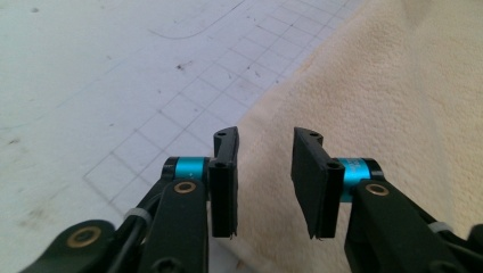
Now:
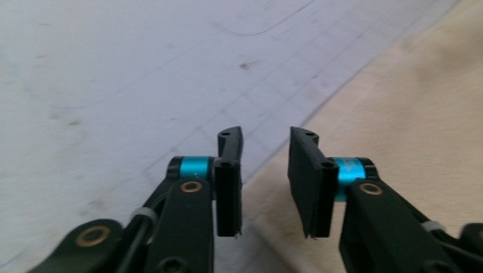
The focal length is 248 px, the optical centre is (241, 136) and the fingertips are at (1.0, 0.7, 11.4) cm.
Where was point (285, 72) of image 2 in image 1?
[219, 67]
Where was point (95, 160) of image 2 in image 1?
[35, 173]
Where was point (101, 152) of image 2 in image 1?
[41, 165]
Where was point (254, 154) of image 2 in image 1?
[190, 146]
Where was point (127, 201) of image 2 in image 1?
[66, 207]
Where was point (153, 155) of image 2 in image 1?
[92, 160]
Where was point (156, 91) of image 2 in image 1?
[95, 101]
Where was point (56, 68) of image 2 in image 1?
out of view
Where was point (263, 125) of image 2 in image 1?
[198, 119]
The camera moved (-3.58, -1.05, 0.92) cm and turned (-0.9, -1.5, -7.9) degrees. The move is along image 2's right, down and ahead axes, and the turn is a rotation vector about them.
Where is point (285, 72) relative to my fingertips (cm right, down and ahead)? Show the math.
Match in image 1: (219, 67)
Lens distortion: small
Without the rotation = (219, 67) rotated by (0.9, 1.5, 7.9) degrees = (235, 61)
Parallax in x = 235 - 285 = -50 px
Pixels from centre = 235 - 241 = -6 px
Depth = (focal length * move right - pixels from centre * move ahead) / parallax = (248 * (-3.58) - (-6) * 0.92) / (-50) = (-887.84 - (-5.52)) / (-50) = -882.32 / (-50) = 17.6 cm
Right of the camera = (x - centre x) * depth / focal length = (285 - 241) * 17.6 / 248 = 3.1 cm
Down from the camera = (y - centre y) * depth / focal length = (72 - 136) * 17.6 / 248 = -4.5 cm
Offset = (right, down, depth) - fingertips = (3.1, -4.5, 17.6) - (1.0, 0.7, 11.4) = (2.1, -5.2, 6.2) cm
Between the fingers? no
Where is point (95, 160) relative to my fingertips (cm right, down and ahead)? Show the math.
Match in image 1: (35, 173)
Lens distortion: small
Without the rotation = (35, 173) rotated by (0.9, 1.5, 7.9) degrees = (43, 141)
Parallax in x = 43 - 95 = -52 px
Pixels from centre = 43 - 241 = -198 px
Depth = (focal length * move right - pixels from centre * move ahead) / parallax = (248 * (-3.58) - (-198) * 0.92) / (-52) = (-887.84 - (-182.16)) / (-52) = -705.68 / (-52) = 13.6 cm
Right of the camera = (x - centre x) * depth / focal length = (95 - 241) * 13.6 / 248 = -8.0 cm
Down from the camera = (y - centre y) * depth / focal length = (160 - 136) * 13.6 / 248 = 1.3 cm
Offset = (right, down, depth) - fingertips = (-8.0, 1.3, 13.6) - (1.0, 0.7, 11.4) = (-9.0, 0.6, 2.2) cm
Between the fingers? no
